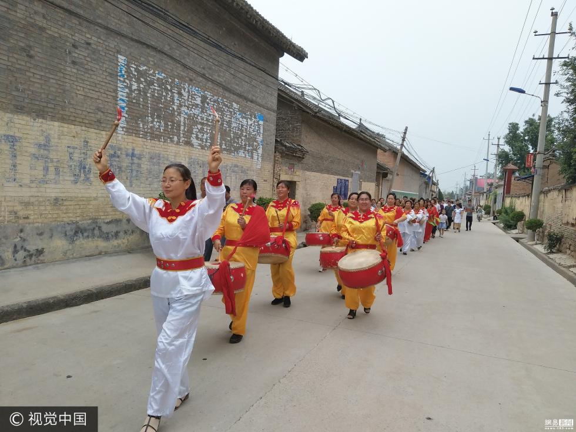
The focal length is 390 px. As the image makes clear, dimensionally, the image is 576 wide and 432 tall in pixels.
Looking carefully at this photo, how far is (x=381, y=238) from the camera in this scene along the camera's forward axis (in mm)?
5312

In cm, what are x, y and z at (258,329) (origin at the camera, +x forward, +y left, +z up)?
(473, 35, -138)

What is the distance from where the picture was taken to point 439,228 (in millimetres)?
19094

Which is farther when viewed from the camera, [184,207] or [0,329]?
[0,329]

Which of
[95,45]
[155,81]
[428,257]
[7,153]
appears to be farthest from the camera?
[428,257]

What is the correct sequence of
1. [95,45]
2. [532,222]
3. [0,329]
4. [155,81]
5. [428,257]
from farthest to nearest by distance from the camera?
1. [532,222]
2. [428,257]
3. [155,81]
4. [95,45]
5. [0,329]

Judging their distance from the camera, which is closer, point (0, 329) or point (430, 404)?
point (430, 404)

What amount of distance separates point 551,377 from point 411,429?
1908mm

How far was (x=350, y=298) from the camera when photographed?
5273mm

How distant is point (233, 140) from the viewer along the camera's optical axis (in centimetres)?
1151

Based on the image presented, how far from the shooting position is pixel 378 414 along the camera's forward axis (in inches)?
116

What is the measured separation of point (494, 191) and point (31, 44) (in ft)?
175

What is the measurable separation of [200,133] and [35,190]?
4.46 metres

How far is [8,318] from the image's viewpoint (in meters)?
4.71

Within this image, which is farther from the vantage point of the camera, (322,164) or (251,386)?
(322,164)

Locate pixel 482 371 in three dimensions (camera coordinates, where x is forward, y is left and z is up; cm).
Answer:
(377, -189, -151)

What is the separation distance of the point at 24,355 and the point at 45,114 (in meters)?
4.31

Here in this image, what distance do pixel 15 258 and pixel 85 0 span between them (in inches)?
182

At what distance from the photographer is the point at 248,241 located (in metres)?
4.32

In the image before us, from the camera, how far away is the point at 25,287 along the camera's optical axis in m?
5.50

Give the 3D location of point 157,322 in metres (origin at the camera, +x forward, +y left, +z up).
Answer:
(3.02, 1.01, -0.83)

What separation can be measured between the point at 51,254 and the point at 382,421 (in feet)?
19.9

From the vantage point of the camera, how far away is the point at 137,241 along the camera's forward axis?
8414 mm
